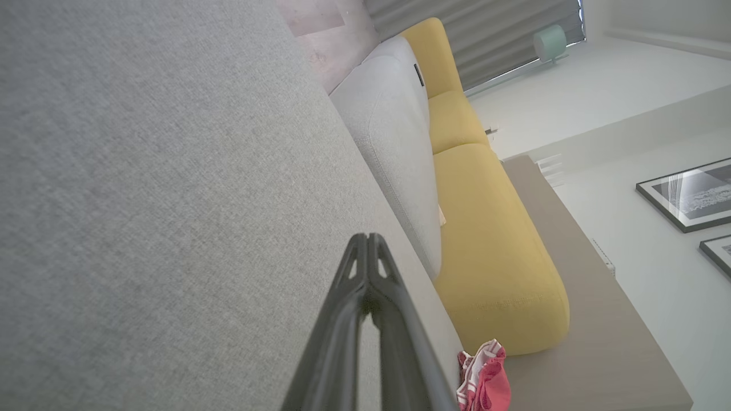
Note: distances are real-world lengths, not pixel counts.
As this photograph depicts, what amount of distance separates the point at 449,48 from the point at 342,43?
4.146 feet

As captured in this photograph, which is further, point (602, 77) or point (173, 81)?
point (602, 77)

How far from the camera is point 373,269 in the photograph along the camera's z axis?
84mm

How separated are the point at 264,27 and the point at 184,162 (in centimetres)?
20.0

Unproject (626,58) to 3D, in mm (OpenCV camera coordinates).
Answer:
(2240, -1367, 2260)

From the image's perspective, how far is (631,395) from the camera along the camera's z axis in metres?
0.714

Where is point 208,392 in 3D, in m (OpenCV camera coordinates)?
(-0.075, 0.084, 0.130)

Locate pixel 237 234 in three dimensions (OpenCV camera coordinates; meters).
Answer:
(-0.075, 0.010, 0.164)

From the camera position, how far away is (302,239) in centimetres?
21.5

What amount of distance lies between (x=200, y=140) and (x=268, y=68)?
12.5 centimetres

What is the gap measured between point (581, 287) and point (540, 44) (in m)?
2.717

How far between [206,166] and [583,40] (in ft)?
13.949

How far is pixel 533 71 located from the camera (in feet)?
9.729

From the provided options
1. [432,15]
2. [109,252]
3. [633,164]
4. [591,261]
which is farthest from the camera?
[432,15]

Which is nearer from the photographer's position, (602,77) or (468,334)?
(468,334)

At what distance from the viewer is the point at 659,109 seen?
5.170 feet

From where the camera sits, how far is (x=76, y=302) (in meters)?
0.097

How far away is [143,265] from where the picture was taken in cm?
11.8

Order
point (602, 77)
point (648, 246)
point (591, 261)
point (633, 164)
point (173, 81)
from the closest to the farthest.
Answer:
point (173, 81)
point (591, 261)
point (648, 246)
point (633, 164)
point (602, 77)

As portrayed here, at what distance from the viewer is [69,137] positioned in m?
0.106

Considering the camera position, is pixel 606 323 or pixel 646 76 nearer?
pixel 606 323

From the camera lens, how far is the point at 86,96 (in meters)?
0.114

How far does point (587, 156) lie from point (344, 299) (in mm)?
2305
